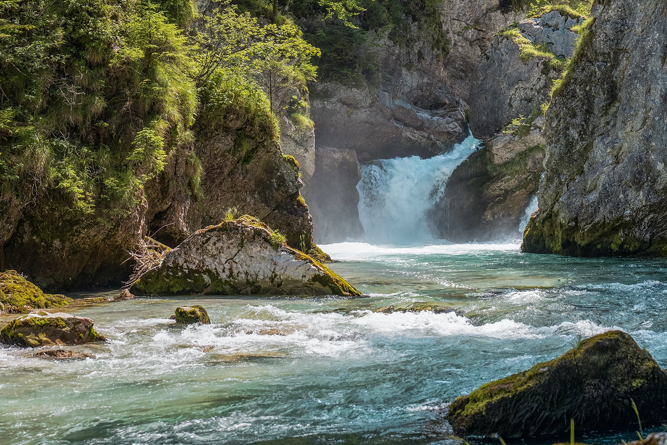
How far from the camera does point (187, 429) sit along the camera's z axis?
183 inches

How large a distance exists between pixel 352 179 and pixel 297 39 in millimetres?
14300

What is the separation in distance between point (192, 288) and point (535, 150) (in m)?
22.7

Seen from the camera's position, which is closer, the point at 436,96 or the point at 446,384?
the point at 446,384

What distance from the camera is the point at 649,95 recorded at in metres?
19.1

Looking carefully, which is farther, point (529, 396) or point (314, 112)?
point (314, 112)

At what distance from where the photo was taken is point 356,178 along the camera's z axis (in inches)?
1316

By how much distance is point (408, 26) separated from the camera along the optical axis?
35874mm

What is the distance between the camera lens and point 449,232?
109ft

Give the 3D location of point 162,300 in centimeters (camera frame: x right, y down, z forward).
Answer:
(-341, 154, 1203)

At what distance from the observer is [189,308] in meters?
9.36

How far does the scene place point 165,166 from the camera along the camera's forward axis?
48.1 ft

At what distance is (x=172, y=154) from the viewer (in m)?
14.8

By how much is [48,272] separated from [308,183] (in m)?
18.8

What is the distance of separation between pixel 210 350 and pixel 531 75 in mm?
29916

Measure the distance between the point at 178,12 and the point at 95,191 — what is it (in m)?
6.38

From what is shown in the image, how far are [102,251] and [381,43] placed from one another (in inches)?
931

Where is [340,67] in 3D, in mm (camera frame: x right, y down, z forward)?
(391, -8402, 31554)

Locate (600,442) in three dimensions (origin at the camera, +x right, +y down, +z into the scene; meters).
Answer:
(1.92, 1.57, 4.23)

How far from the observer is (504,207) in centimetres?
3195

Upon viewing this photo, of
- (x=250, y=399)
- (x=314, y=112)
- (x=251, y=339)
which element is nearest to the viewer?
(x=250, y=399)

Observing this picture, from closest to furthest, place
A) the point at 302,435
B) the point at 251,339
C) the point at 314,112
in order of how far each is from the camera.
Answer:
the point at 302,435, the point at 251,339, the point at 314,112

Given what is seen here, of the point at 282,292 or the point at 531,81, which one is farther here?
the point at 531,81
